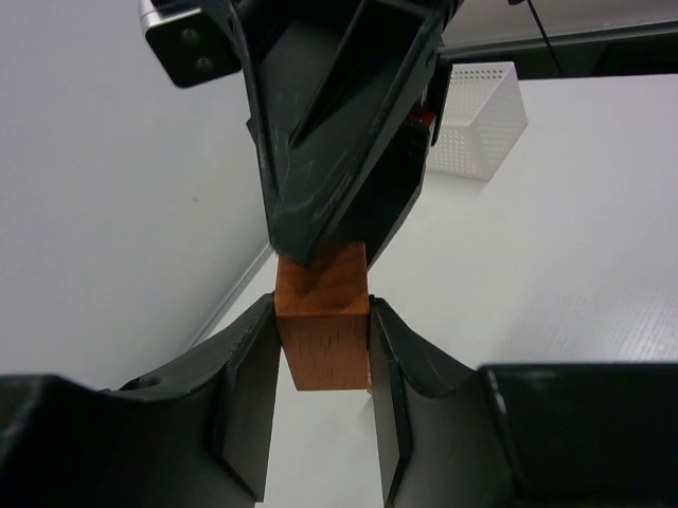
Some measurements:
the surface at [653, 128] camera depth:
49.8 cm.
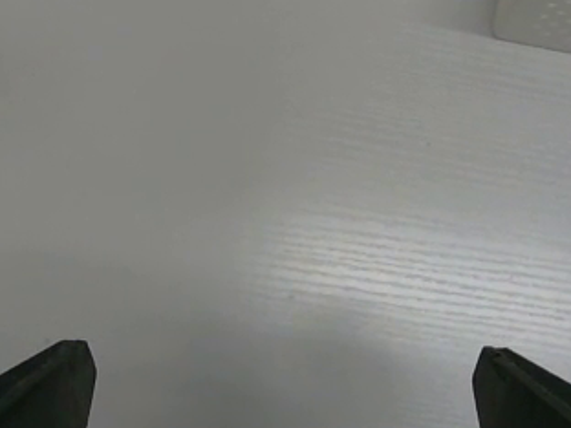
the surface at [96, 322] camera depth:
35.7 cm.
